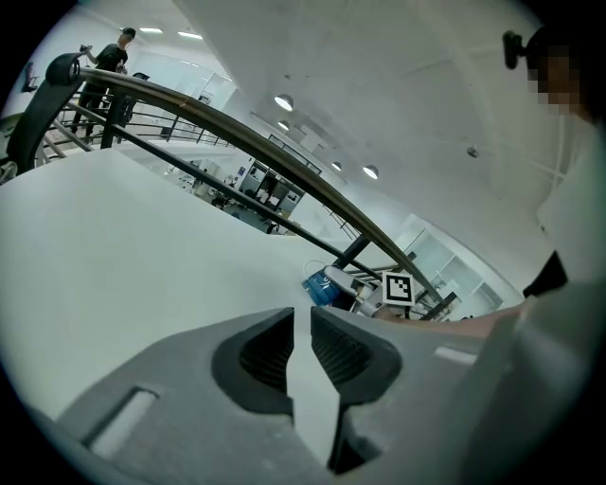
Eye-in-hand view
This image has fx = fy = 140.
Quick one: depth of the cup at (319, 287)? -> 0.291 m from the camera.
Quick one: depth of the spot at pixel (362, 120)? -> 3.158 m from the camera.
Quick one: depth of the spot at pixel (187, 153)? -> 2.569 m from the camera.
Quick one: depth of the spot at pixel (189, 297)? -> 0.181 m from the camera.
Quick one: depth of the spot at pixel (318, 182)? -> 0.523 m from the camera.
